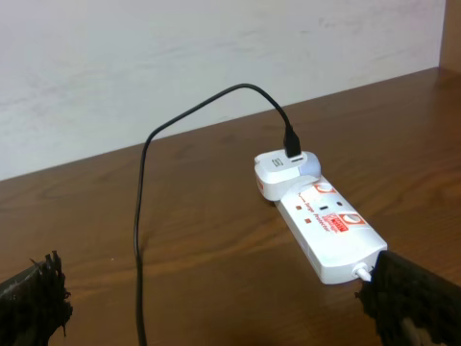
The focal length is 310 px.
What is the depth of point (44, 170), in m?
0.620
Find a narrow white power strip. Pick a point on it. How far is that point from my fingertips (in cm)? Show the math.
Where the fingertips would meet: pixel (206, 286), depth ≈ 9.5 cm
Narrow white power strip: pixel (341, 243), depth ≈ 27.6 cm
Ahead = object depth − fingertip depth = 27.6 − 9.5 = 18.1 cm
Right of the fingertips ≈ 11.9 cm
Down from the fingertips ≈ 2.9 cm
Straight-line distance = √(ahead² + right² + down²) = √(18.1² + 11.9² + 2.9²) = 21.9 cm
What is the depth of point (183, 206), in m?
0.419
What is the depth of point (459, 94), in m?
0.513
